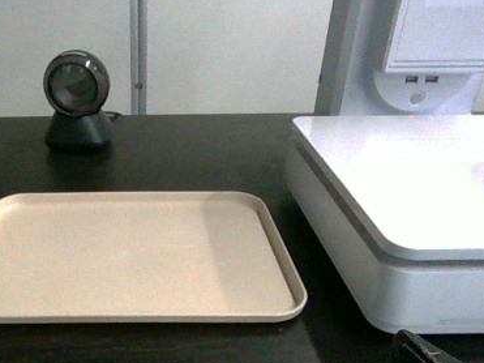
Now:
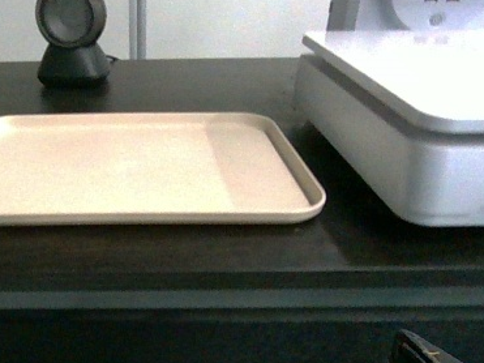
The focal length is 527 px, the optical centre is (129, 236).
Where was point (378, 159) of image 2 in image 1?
[353, 267]
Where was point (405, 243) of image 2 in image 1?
[374, 346]
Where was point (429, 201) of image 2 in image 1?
[395, 314]
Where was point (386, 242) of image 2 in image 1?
[358, 344]
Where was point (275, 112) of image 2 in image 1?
[267, 185]
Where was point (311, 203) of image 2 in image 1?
[294, 301]
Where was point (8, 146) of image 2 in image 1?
[20, 226]
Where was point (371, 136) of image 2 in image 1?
[347, 243]
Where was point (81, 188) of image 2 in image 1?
[88, 278]
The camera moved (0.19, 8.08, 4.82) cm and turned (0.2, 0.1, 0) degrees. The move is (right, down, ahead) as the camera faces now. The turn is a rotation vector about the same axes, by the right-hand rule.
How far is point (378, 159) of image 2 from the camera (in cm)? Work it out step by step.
Match in image 1: (353, 267)
Lens distortion: small
With the camera's turn undone = (353, 267) rotated by (-0.2, -0.1, 0) degrees = (352, 269)
Parallax in y = 269 - 159 = 110 px
Pixels from centre = 269 - 236 = 33 px
Depth = (focal length × move down - pixels from centre × move ahead) / parallax = (527 × 8.08 - 33 × 4.82) / 110 = (4258.16 - 159.06) / 110 = 4099.1 / 110 = 37.3 cm
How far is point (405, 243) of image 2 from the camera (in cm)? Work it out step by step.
Match in image 1: (374, 346)
Lens distortion: small
With the camera's turn undone = (374, 346) rotated by (-0.2, -0.1, 0) degrees = (373, 348)
Parallax in y = 348 - 243 = 105 px
Pixels from centre = 348 - 236 = 112 px
Depth = (focal length × move down - pixels from centre × move ahead) / parallax = (527 × 8.08 - 112 × 4.82) / 105 = (4258.16 - 539.84) / 105 = 3718.32 / 105 = 35.4 cm
